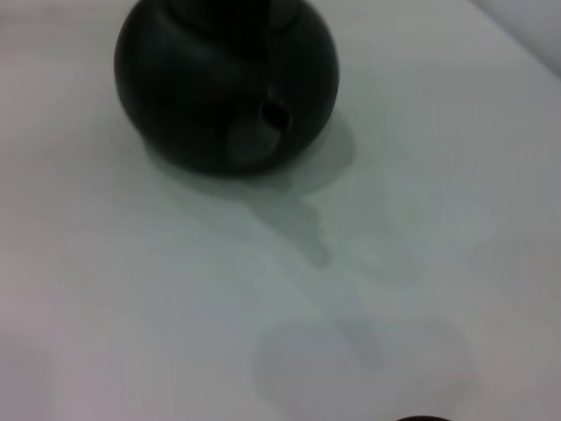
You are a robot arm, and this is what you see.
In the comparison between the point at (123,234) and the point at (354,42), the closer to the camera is the point at (123,234).
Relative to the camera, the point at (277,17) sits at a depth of 29.2 cm.
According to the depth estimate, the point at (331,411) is 24.1 cm from the camera.
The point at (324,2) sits 51.2 cm from the camera.
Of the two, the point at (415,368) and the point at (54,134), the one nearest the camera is the point at (415,368).
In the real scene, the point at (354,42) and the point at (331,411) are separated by 32.3 cm, point to point.
